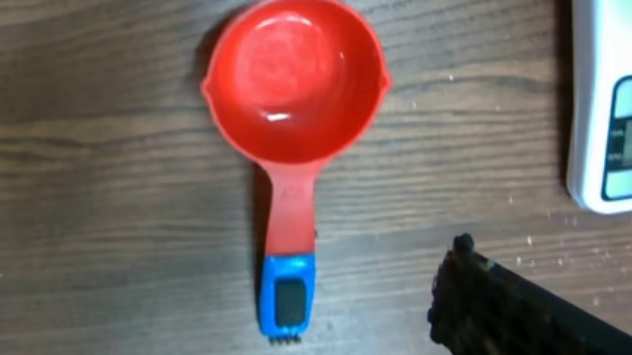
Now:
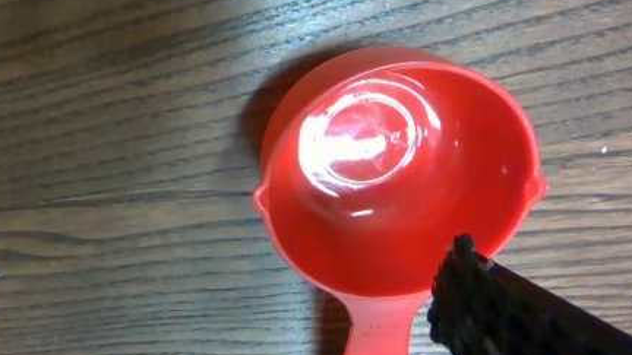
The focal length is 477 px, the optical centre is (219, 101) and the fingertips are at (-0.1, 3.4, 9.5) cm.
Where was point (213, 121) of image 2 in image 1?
[178, 52]
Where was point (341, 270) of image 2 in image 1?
[265, 146]
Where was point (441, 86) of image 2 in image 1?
[324, 16]
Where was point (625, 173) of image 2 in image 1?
[467, 95]
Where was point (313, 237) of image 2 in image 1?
[245, 122]
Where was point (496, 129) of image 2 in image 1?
[359, 44]
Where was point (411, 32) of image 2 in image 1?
out of view
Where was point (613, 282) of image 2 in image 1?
[466, 178]
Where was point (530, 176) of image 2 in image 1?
[381, 74]
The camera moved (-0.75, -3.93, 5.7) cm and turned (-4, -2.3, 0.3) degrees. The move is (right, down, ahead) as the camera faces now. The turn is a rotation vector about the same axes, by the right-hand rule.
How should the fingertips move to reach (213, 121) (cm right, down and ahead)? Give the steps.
In image 1: (178, 52)
Lens distortion: small
Corrected for the turn = (178, 52) rotated by (4, 2.3, -0.3) degrees = (197, 18)
Shift in y = 18 − 121 = -103 px
Pixels from centre = 18 − 101 = -83 px
Depth = (focal length × move down − pixels from centre × move ahead) ÷ shift = (477 × (-3.93) − (-83) × 5.7) ÷ (-103) = (-1874.61 − (-473.1)) ÷ (-103) = -1401.51 ÷ (-103) = 13.6 cm
Right of the camera = (x − centre x) × depth ÷ focal length = (213 − 219) × 13.6 ÷ 477 = -0.2 cm
Down from the camera = (y − centre y) × depth ÷ focal length = (121 − 101) × 13.6 ÷ 477 = 0.6 cm
From the fingertips = (right, down, depth) − fingertips = (-0.2, 0.6, 13.6) − (-0.1, 3.4, 9.5) = (-0.1, -2.8, 4.1) cm
If I closed now, would that point be between the fingertips? no
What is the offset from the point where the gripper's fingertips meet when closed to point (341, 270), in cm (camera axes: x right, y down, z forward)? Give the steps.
In image 1: (265, 146)
Lens distortion: small
Corrected for the turn = (265, 146) rotated by (4, 2.3, -0.3) degrees = (284, 112)
Shift in y = 112 − 270 = -158 px
Pixels from centre = 112 − 101 = 11 px
Depth = (focal length × move down − pixels from centre × move ahead) ÷ shift = (477 × (-3.93) − 11 × 5.7) ÷ (-158) = (-1874.61 − 62.7) ÷ (-158) = -1937.31 ÷ (-158) = 12.3 cm
Right of the camera = (x − centre x) × depth ÷ focal length = (341 − 219) × 12.3 ÷ 477 = 3.1 cm
Down from the camera = (y − centre y) × depth ÷ focal length = (270 − 101) × 12.3 ÷ 477 = 4.4 cm
From the fingertips = (right, down, depth) − fingertips = (3.1, 4.4, 12.3) − (-0.1, 3.4, 9.5) = (3.2, 1.0, 2.8) cm
If I closed now, would that point be between the fingertips? no
